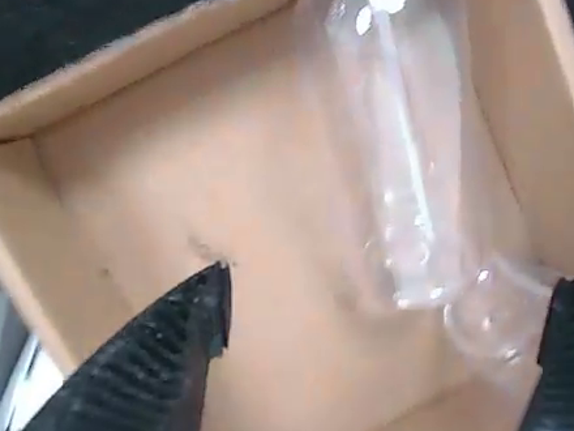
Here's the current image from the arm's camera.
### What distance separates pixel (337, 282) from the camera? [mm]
212

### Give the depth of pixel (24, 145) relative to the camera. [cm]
18.5

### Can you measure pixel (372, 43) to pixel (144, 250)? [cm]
10.6

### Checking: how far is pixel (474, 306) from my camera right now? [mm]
217

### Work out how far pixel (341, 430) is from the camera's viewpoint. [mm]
221

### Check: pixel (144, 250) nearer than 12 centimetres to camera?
no

